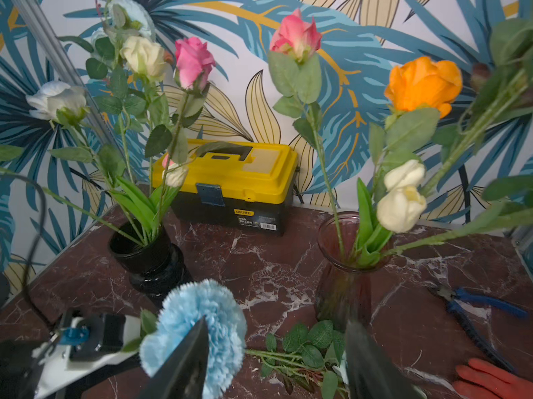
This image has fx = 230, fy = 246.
* **the toolbox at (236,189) depth along approach from the jaw tips:** 40.8 centimeters.
* **the toolbox lateral side vs the fingertips:** Left.
* **finger-to-black vase gap:** 39.4 centimeters.
